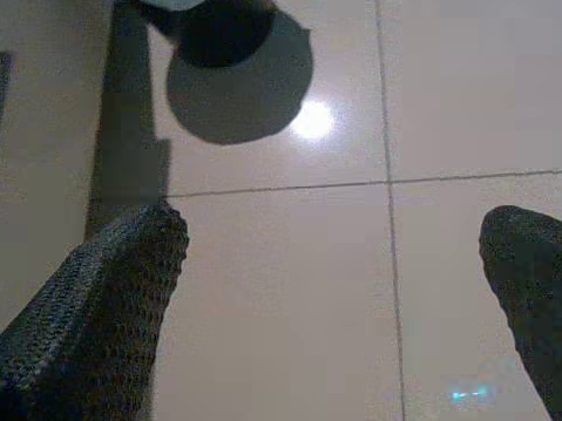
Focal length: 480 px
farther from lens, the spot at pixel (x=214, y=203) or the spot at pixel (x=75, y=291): spot at pixel (x=214, y=203)
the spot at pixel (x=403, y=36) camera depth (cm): 81.3
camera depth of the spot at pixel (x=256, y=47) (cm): 86.9
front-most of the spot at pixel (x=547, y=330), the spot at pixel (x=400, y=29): spot at pixel (x=547, y=330)
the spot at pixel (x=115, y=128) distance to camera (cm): 89.9
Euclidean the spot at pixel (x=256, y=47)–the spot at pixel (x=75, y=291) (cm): 86.0
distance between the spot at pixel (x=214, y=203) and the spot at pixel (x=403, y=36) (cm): 43.8
